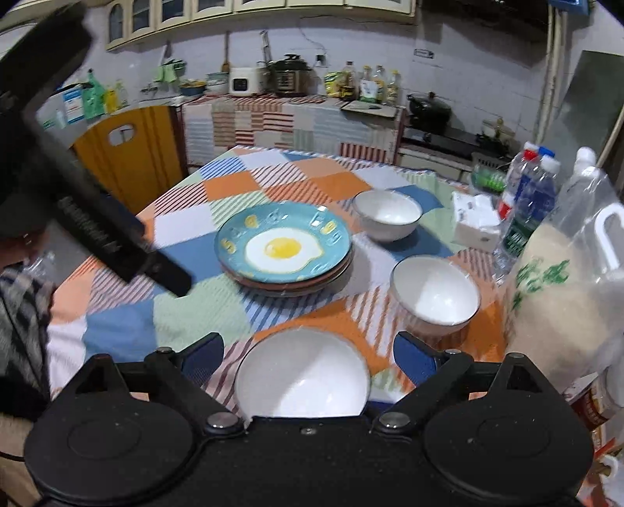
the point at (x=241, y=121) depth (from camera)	1.503 m
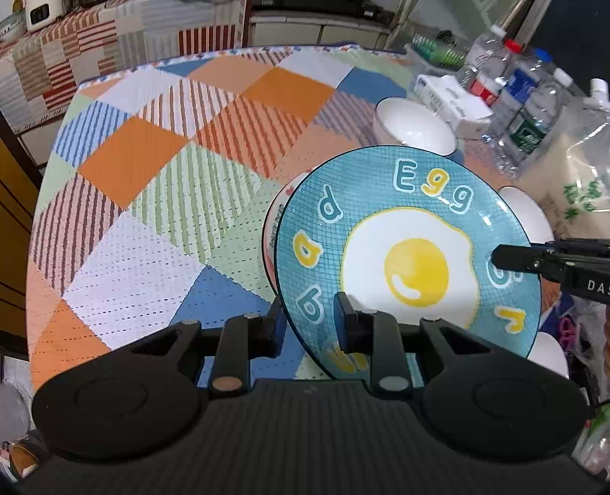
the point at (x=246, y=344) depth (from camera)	0.080 m
